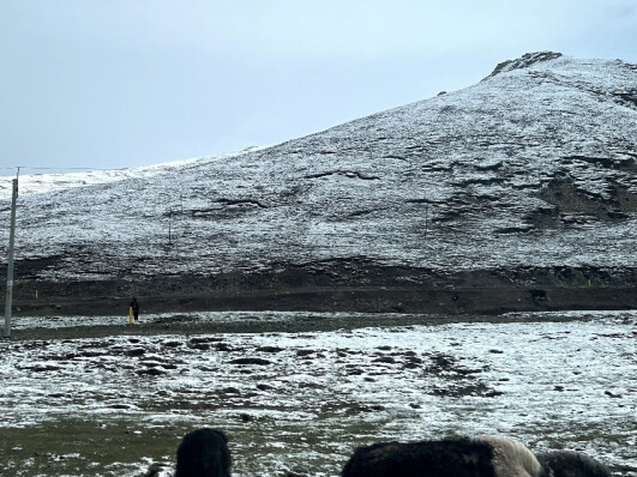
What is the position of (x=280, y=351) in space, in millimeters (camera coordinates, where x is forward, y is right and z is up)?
(28198, -1380, -3903)

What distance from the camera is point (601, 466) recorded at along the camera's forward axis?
9878 mm

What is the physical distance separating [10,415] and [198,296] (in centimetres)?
3530

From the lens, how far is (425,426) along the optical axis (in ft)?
60.5

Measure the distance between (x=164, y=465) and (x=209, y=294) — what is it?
42841mm

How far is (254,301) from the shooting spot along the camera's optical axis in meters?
51.3

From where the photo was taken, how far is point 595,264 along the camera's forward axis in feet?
223

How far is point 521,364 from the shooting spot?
27.0 m

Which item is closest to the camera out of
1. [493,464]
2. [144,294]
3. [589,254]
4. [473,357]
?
[493,464]

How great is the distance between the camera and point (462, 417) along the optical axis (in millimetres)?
19529

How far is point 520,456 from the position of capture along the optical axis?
893cm

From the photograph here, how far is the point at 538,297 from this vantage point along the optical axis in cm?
5610

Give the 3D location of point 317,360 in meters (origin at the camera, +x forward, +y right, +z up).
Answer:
(26.87, -0.10, -3.96)

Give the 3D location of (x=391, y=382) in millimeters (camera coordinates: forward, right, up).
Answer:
(23929, 2028, -4118)

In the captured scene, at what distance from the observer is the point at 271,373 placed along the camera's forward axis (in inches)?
969

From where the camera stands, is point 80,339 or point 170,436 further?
point 80,339

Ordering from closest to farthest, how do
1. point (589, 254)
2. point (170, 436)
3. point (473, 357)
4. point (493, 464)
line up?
point (493, 464) < point (170, 436) < point (473, 357) < point (589, 254)

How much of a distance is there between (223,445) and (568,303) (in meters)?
47.3

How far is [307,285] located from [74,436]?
45.4 metres

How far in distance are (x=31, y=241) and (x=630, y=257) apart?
170ft

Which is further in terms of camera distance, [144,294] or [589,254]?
[589,254]

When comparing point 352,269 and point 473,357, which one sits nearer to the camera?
point 473,357

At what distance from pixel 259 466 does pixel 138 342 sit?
16.9 meters
